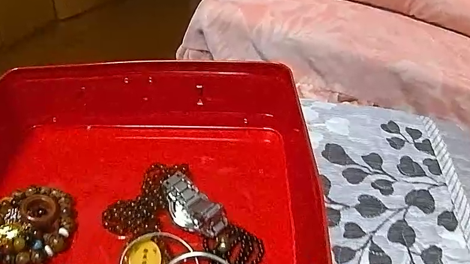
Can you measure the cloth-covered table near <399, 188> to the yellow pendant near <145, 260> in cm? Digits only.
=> 20.3
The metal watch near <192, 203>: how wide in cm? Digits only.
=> 2.7
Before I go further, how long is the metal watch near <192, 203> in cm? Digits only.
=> 5.0
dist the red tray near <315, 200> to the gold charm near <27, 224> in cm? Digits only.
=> 18.9
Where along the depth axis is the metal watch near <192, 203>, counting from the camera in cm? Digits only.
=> 23.9
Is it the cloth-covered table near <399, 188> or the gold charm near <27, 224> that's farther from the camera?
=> cloth-covered table
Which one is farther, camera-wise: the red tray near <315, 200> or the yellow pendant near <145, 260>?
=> yellow pendant
